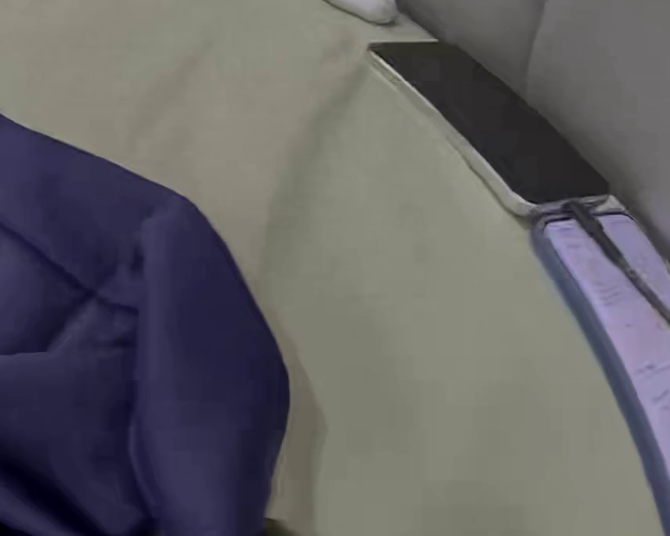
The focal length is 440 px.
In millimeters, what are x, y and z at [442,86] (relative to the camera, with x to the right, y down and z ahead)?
(66, -105, 246)

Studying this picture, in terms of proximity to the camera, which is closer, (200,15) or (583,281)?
(583,281)

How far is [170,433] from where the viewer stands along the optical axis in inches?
3.73

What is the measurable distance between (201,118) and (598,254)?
18.9 cm

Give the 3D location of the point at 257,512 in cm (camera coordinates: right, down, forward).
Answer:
(-1.6, 5.7, 9.3)

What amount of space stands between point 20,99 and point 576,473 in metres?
0.302

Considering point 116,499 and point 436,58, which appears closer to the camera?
point 116,499

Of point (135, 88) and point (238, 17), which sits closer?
point (135, 88)

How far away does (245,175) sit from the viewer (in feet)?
0.570

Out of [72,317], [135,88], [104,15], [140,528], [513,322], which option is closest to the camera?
[140,528]

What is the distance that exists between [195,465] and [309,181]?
120mm

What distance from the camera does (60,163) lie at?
0.145 metres

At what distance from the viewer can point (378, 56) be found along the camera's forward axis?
260 millimetres

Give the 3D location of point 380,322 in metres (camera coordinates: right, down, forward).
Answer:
(0.015, 0.017, 0.144)

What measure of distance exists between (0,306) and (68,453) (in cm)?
5.7

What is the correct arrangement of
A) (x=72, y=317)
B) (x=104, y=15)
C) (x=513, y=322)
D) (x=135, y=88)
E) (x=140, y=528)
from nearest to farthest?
(x=140, y=528)
(x=72, y=317)
(x=513, y=322)
(x=135, y=88)
(x=104, y=15)

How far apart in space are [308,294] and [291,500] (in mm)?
65

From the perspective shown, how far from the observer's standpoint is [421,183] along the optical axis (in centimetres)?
19.2

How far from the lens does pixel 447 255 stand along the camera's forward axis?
16.9 centimetres

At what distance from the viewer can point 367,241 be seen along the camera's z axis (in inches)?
6.47

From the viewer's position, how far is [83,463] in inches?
3.56

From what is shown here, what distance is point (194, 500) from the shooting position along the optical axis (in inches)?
3.43

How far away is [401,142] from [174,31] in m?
0.165
